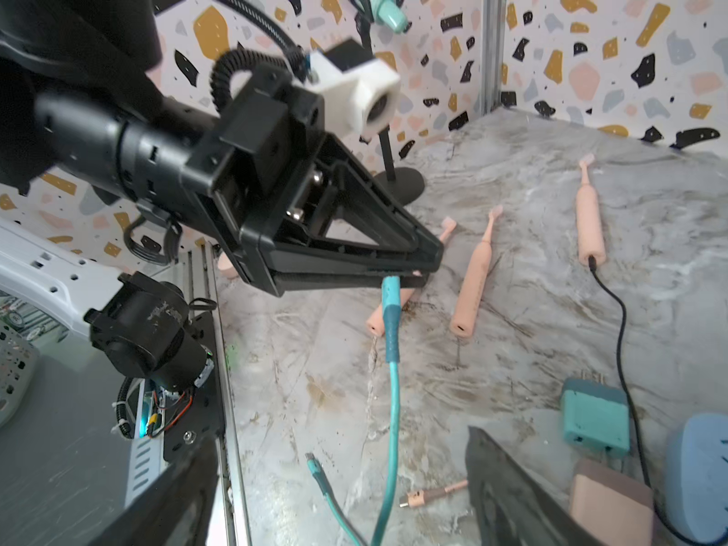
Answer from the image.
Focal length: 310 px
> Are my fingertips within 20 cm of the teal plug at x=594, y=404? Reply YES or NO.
NO
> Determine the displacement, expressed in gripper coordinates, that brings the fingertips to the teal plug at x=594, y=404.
20.1 cm right, then 11.2 cm down, then 11.5 cm forward
